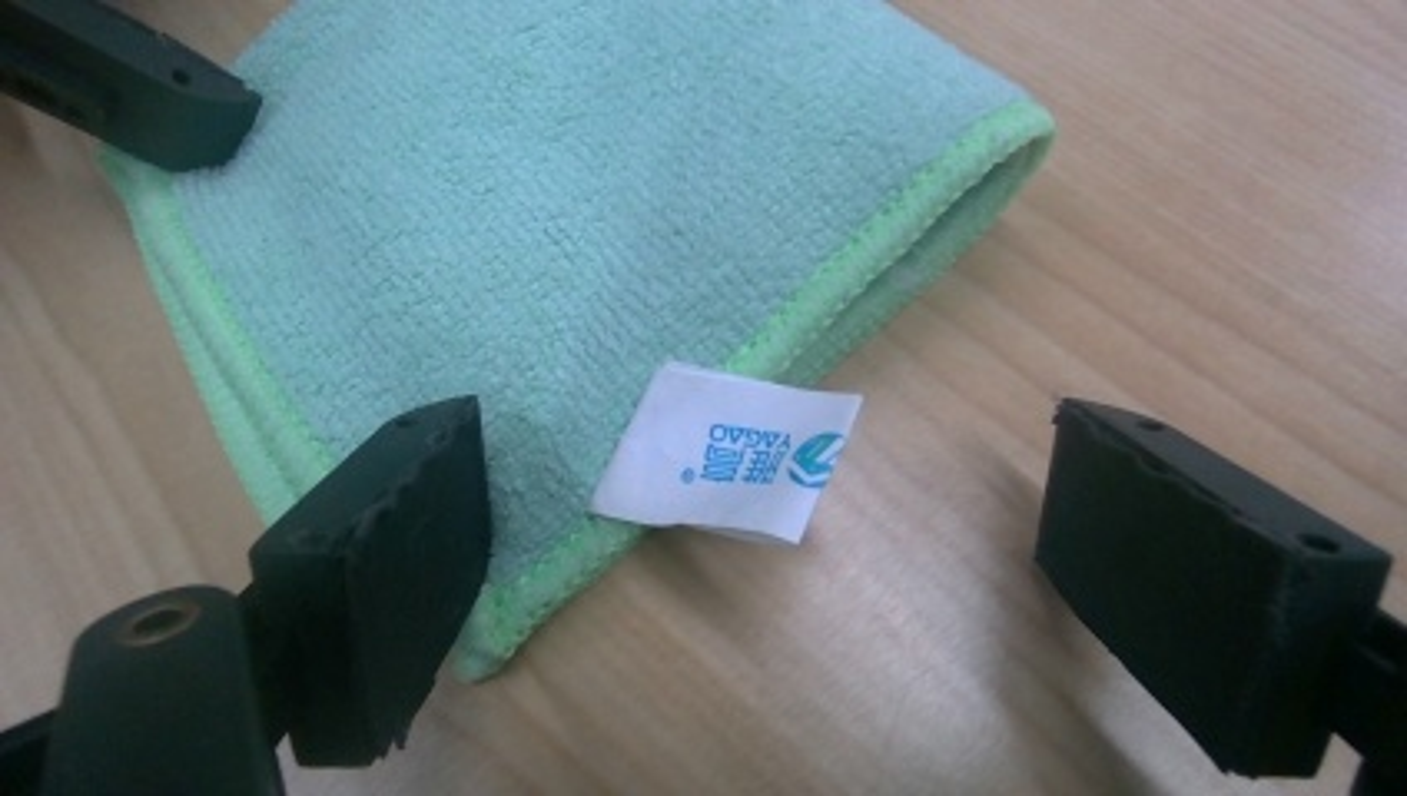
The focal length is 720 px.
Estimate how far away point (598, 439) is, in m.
0.092
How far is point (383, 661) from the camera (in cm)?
6.5
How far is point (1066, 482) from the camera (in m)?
0.083
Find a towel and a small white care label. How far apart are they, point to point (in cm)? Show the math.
Towel: pixel (555, 194), depth ≈ 10.4 cm
Small white care label: pixel (731, 446), depth ≈ 8.8 cm
Difference in the image plane ≈ 4.3 cm
Depth difference = 10.4 - 8.8 = 1.6 cm
Straight-line distance = sqrt(difference in the image plane^2 + depth difference^2) = sqrt(4.3^2 + 1.6^2) = 4.6 cm
